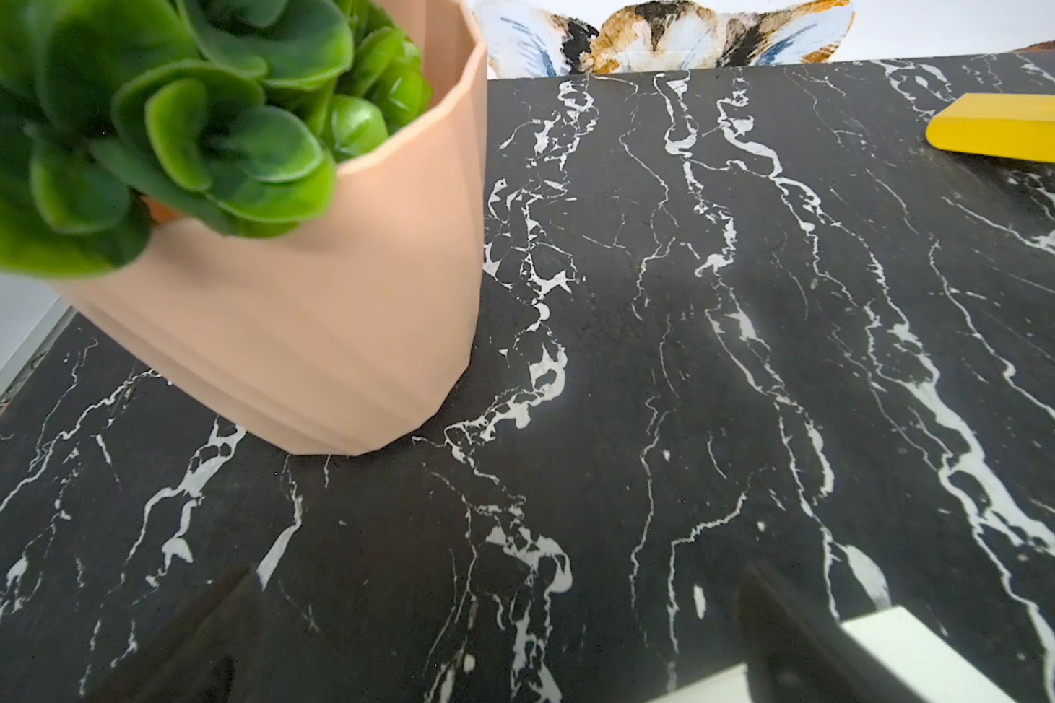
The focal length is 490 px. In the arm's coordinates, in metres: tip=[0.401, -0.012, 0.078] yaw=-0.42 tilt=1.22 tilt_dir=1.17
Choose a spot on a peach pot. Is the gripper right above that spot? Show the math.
Peach pot: at (313, 330)
Going straight down, the gripper lands at: (515, 660)
Gap right in the picture: about -0.045 m
Gap up in the picture: about 0.050 m
Picture right, in the arm's axes = (cos(yaw), sin(yaw)) = (cos(-0.42), sin(-0.42)) = (0.913, -0.408)
Picture up, in the arm's axes = (-sin(yaw), cos(yaw)) = (0.408, 0.913)
Move = gap right * picture right + gap up * picture up = -0.045 * (0.913, -0.408) + 0.050 * (0.408, 0.913) = (-0.021, 0.064) m
Goal = tip + move = (0.401, -0.012) + (-0.021, 0.064) = (0.380, 0.052) m
Length of the move = sqrt((-0.021)^2 + 0.064^2) = 0.067 m
Lined up (within 0.02 m)? 0.067 >= 0.02, so no
